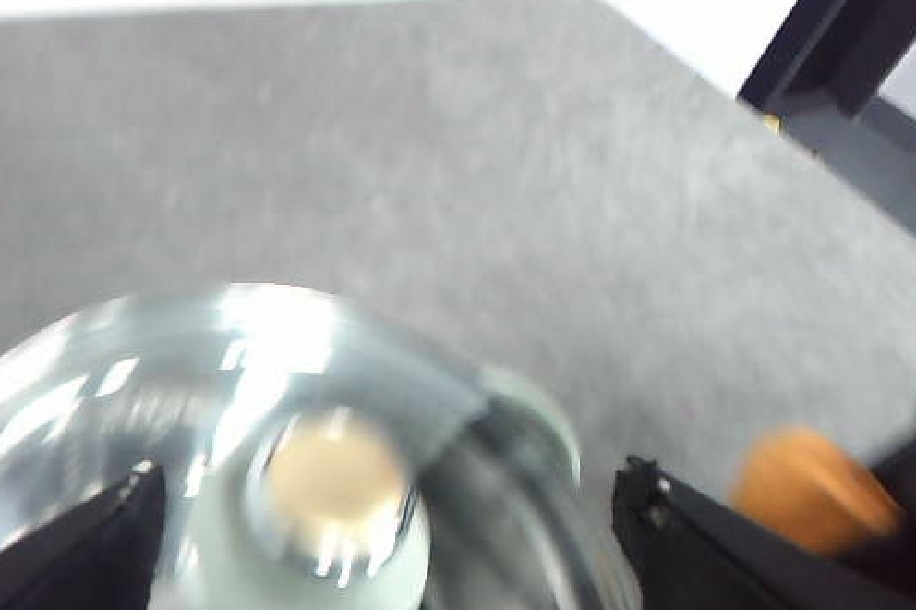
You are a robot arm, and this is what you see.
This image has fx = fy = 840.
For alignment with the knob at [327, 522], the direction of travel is left.
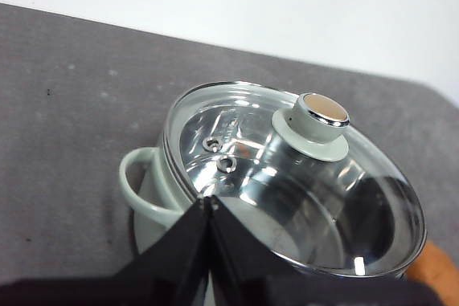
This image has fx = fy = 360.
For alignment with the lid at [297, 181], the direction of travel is right.
